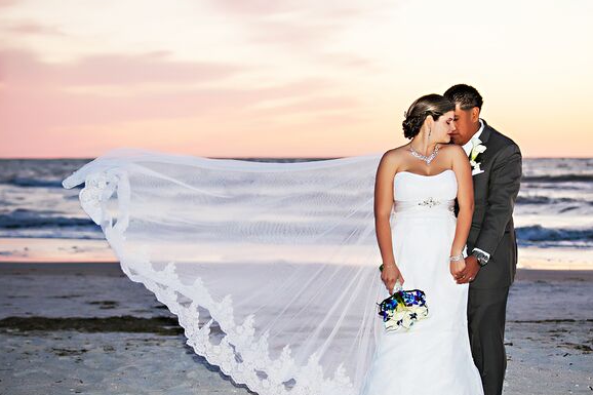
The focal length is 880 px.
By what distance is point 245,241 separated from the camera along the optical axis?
6247 millimetres

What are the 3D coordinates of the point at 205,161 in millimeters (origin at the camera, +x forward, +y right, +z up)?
(6301, -645, 255)

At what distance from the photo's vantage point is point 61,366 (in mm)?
7666

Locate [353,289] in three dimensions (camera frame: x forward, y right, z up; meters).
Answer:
(6.09, 0.39, -0.64)

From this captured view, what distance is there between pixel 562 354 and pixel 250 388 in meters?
3.39

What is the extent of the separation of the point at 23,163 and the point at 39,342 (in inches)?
2600

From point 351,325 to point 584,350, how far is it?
10.7 feet

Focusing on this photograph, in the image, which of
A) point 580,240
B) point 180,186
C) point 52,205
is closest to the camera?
point 180,186

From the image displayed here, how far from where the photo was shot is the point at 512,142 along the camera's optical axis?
531cm

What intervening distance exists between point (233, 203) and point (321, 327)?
1.08 meters

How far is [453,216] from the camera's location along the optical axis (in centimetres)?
536

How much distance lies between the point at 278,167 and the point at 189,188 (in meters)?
0.65

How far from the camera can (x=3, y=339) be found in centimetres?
889

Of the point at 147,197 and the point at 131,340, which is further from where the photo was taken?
the point at 131,340

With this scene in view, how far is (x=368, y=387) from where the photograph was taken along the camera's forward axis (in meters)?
5.43

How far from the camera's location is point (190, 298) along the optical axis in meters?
6.03

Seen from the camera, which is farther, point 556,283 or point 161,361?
point 556,283

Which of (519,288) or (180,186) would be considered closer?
(180,186)

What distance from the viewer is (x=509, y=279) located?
5.45 metres

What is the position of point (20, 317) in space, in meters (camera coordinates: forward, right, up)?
(10.27, -3.19, -1.39)

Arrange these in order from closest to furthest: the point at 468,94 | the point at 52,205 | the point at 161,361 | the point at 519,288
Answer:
the point at 468,94 → the point at 161,361 → the point at 519,288 → the point at 52,205

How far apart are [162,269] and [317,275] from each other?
1077mm

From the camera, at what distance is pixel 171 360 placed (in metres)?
7.90
